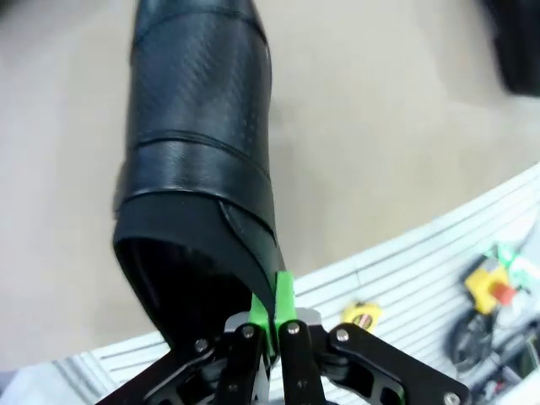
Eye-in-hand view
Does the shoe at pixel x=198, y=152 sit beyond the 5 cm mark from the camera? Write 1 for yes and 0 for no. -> 1
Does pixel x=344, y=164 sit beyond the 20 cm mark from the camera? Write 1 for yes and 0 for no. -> 1
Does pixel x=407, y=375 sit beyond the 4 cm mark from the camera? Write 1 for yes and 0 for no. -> 1
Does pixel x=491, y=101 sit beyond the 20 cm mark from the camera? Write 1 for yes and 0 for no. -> 1
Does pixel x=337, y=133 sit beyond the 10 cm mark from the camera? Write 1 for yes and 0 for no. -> 1
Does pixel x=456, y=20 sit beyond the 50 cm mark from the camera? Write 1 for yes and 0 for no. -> 0
